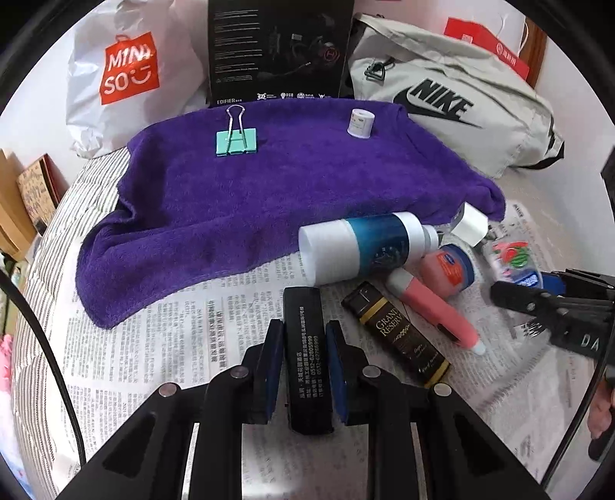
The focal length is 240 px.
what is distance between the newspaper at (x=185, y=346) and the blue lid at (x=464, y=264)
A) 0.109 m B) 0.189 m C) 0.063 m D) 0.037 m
B
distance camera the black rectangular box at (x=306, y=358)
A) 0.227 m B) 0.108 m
B
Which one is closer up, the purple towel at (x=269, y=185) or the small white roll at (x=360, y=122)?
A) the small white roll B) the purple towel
B
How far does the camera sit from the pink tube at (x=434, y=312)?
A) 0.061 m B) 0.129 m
B
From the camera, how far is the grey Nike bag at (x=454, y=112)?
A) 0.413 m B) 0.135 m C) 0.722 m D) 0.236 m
D
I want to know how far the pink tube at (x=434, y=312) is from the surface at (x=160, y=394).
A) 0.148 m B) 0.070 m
A
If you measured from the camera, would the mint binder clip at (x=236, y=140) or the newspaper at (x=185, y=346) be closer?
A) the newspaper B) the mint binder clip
A
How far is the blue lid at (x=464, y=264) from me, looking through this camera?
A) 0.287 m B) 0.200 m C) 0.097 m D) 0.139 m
D
